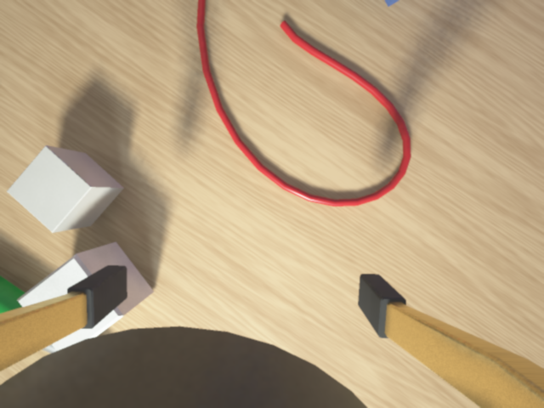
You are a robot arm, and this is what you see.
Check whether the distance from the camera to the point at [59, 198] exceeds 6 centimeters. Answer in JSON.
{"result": true}
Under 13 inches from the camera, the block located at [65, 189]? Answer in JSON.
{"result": true}
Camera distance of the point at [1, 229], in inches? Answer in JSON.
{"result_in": 7.2}
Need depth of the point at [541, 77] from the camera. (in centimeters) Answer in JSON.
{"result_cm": 17.1}
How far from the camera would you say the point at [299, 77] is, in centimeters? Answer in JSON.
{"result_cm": 17.5}
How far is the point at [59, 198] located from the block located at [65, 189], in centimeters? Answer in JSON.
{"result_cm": 0.5}
